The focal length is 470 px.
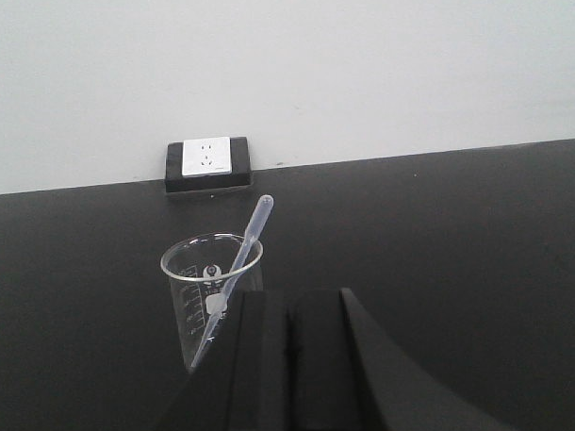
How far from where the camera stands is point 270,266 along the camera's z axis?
0.534m

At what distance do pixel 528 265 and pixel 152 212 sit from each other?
524 millimetres

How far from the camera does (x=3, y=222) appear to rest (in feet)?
2.407

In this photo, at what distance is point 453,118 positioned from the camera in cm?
89.9

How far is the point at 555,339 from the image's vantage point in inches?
14.89

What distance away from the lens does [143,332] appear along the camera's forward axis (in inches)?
16.92

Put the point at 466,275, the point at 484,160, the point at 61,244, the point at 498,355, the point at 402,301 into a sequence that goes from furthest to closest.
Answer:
the point at 484,160
the point at 61,244
the point at 466,275
the point at 402,301
the point at 498,355

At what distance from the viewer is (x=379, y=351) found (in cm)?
8.9

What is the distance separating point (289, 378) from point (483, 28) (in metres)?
0.912

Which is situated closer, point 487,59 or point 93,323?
point 93,323

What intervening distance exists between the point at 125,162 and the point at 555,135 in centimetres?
84.9

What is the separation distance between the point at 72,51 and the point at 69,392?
24.98 inches

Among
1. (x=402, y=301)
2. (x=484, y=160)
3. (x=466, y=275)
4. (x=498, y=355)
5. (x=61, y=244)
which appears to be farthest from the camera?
(x=484, y=160)

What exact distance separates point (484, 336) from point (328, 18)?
2.043ft

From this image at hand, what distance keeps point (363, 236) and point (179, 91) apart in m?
0.458

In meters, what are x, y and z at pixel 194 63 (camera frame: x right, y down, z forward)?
(-0.165, -0.271, 0.821)

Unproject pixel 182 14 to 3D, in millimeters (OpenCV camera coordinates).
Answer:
(-180, -345, 789)

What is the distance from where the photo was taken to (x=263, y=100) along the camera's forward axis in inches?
33.69

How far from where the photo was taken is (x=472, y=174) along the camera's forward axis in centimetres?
77.4

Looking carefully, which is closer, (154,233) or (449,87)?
(154,233)

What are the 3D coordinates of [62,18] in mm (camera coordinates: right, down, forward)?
(-377, -332, 775)

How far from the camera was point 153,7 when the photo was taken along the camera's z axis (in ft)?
2.562
